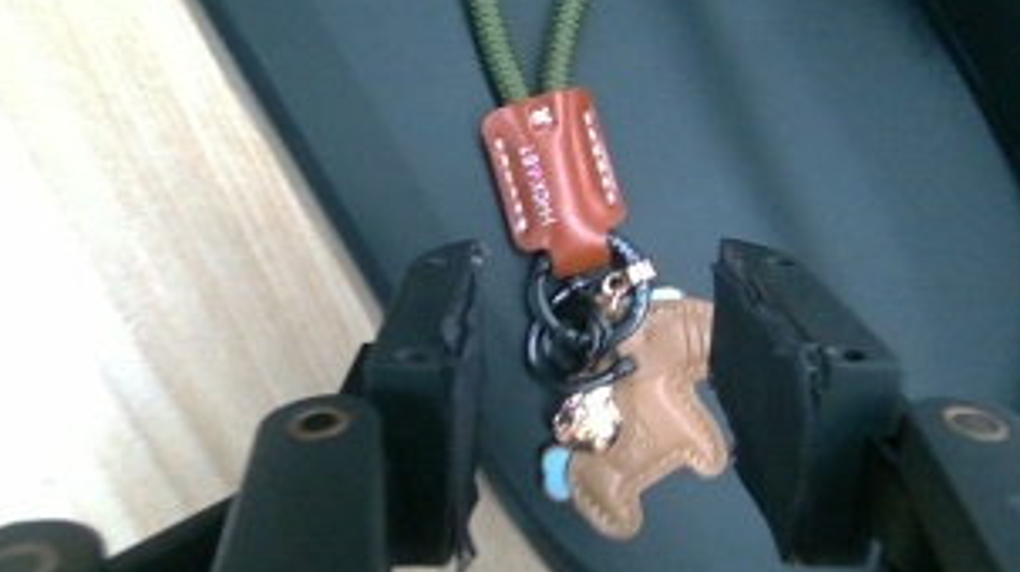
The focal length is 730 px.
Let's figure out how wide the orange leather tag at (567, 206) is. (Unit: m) 0.026
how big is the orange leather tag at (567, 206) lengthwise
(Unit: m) 0.041
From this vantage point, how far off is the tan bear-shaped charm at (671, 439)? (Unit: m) 0.169
